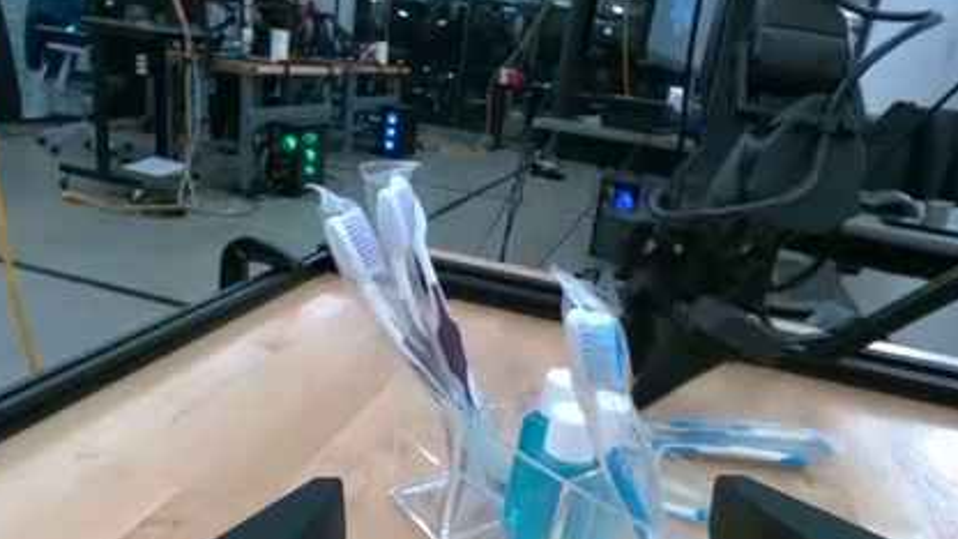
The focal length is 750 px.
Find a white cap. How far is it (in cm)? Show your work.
Pixel: (569, 445)
Opposite edges: (568, 401), (568, 464)
Size in the image = 464 - 401 = 63 px
Actual size ≈ 2.8 cm
Depth = focal length × actual size / size in the image = 750 × 2.8 / 63 = 33.3 cm
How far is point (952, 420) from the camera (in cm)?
60.3
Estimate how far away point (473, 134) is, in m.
4.10
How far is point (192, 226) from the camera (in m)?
3.29
